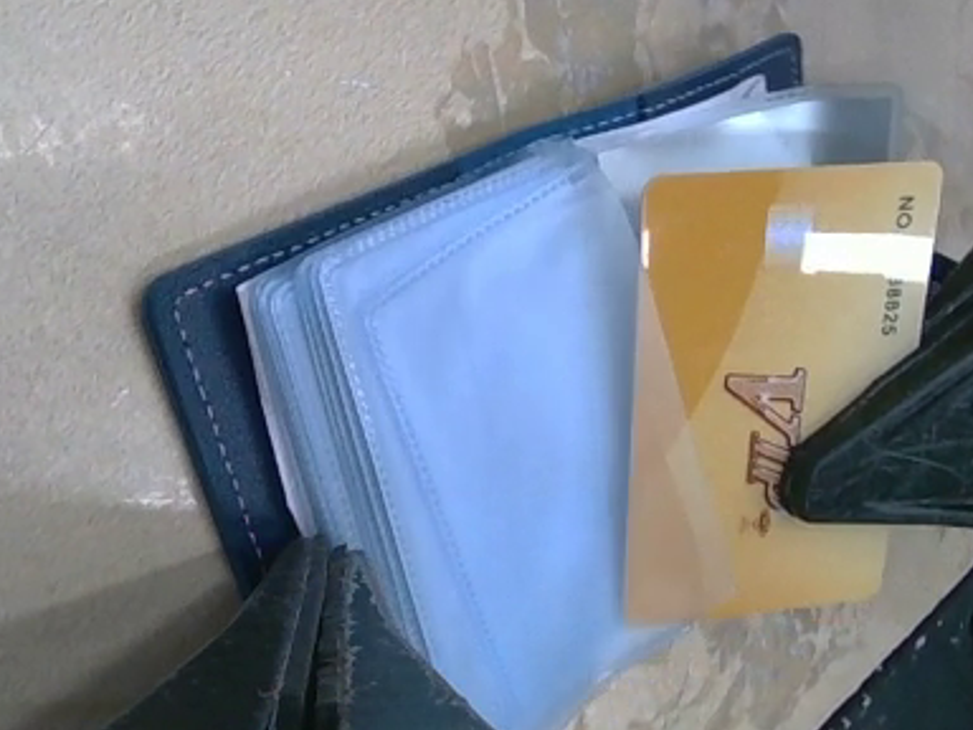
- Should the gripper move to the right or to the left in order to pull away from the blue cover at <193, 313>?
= right
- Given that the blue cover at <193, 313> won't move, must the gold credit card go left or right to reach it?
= left
